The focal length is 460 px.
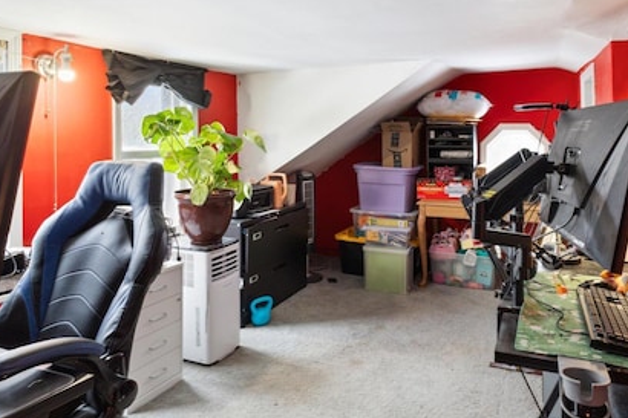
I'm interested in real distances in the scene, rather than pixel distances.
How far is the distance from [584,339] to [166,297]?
6.53 feet

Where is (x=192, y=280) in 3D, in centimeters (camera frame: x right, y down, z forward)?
(-69, 40, 277)

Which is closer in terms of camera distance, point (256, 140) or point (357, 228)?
point (256, 140)

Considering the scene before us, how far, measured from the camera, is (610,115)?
3.57ft

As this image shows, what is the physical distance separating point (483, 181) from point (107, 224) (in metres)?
1.32

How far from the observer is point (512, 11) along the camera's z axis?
208cm

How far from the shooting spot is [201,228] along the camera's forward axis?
9.13 feet

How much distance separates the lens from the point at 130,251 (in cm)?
157

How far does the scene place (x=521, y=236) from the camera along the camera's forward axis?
4.16 ft

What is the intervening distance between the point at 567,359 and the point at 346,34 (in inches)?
82.6

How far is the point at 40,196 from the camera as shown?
2768 millimetres

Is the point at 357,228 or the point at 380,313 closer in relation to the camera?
the point at 380,313

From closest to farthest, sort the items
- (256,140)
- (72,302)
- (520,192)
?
(520,192) → (72,302) → (256,140)

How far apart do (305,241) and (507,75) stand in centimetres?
240

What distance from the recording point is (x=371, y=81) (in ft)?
11.8

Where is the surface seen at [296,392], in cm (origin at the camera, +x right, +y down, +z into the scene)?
(-8, 93, 249)

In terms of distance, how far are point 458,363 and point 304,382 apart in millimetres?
910

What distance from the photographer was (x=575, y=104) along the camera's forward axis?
376cm

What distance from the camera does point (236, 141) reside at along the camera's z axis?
9.68ft

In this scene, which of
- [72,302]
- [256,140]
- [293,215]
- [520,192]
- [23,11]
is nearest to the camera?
[520,192]

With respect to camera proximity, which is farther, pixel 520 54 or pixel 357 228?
pixel 357 228

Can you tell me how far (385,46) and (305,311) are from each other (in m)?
2.02

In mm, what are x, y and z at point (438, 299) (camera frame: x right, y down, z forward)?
(1033, 731, 3828)
